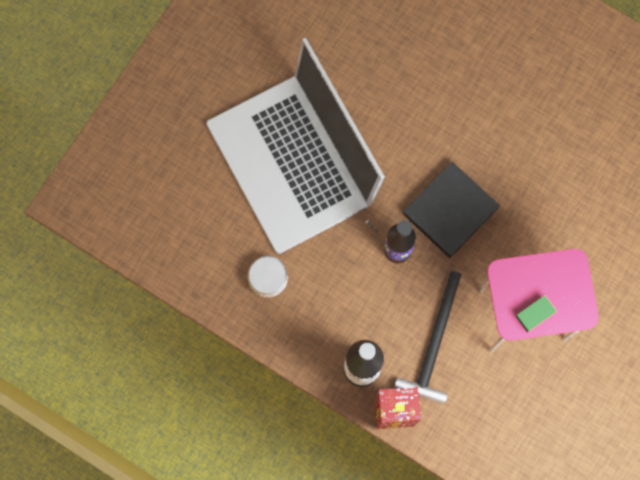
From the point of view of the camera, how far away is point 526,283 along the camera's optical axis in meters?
2.688

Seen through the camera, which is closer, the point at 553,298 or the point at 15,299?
the point at 553,298

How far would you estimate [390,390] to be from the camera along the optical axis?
8.945 feet

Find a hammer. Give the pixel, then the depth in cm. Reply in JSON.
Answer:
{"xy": [434, 345], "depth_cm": 291.2}

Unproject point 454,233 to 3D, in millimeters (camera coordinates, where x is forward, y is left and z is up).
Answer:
(2959, -291, 14)

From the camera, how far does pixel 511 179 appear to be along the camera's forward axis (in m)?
3.015

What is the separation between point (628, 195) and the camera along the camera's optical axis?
3009 millimetres

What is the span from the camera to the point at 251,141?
3.017 m

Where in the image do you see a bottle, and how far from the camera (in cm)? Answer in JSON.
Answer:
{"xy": [399, 242], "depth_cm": 281.2}

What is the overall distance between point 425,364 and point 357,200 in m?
0.388

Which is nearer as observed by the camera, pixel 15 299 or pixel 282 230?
pixel 282 230

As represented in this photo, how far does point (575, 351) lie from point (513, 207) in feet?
1.117

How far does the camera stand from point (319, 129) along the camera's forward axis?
3.023m

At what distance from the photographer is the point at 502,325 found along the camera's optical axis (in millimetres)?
2670

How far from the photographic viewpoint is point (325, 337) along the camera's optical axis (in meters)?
2.940

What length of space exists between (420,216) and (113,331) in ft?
3.699

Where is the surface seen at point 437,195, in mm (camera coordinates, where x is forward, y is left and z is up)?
(2976, -255, 97)

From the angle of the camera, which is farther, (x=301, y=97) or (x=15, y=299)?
(x=15, y=299)

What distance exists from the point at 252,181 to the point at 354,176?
8.84 inches
